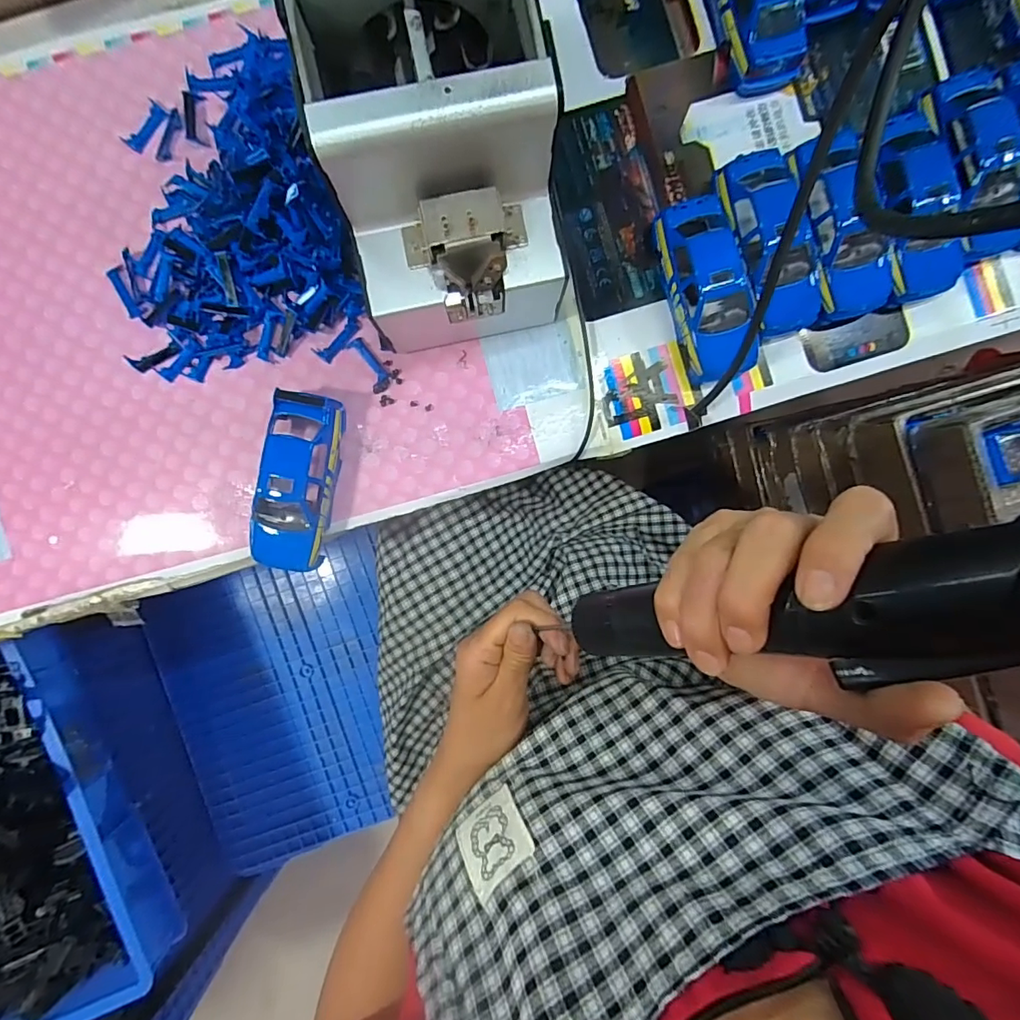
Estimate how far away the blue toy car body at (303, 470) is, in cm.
36.8
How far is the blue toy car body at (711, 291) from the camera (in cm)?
36.8
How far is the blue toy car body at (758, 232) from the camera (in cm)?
36.7
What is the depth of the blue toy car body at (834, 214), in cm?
36.8
